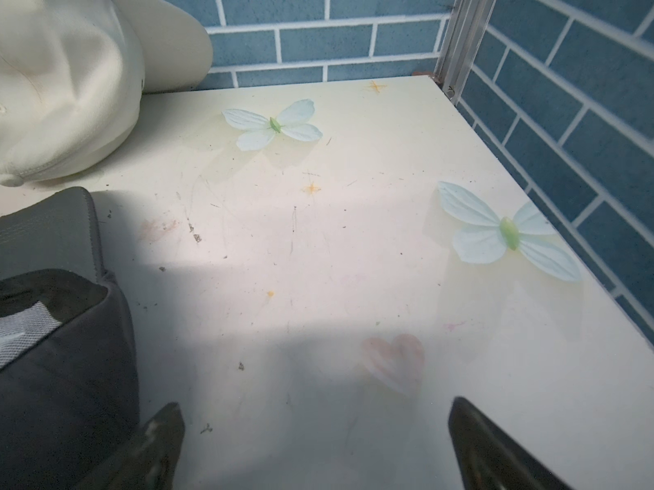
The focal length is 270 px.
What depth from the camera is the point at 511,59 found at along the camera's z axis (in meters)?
0.34

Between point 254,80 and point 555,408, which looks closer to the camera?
point 555,408

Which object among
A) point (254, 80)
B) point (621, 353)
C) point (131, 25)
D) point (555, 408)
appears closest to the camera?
point (555, 408)

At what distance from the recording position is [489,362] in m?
0.17

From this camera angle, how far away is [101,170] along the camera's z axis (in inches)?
9.66

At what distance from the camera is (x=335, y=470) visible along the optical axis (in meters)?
0.13

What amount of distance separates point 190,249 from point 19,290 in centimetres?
9.9

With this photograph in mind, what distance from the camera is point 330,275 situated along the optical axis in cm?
19.5

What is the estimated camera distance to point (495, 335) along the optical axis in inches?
6.97

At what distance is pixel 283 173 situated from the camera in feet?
0.84

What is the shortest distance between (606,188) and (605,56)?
0.336 ft

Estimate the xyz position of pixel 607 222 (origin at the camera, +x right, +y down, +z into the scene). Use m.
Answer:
(0.242, -0.018, 0.257)

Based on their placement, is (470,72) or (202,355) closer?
(202,355)

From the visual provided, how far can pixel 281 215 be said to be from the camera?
0.738 ft

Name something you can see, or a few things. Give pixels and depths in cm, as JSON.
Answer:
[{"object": "dark grey cap", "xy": [19, 361], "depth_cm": 7.8}]

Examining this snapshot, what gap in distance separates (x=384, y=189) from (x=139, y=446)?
0.23 m

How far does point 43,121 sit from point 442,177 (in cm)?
32.6

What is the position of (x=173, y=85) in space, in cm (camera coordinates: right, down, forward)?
(-18.9, -18.1, 33.0)
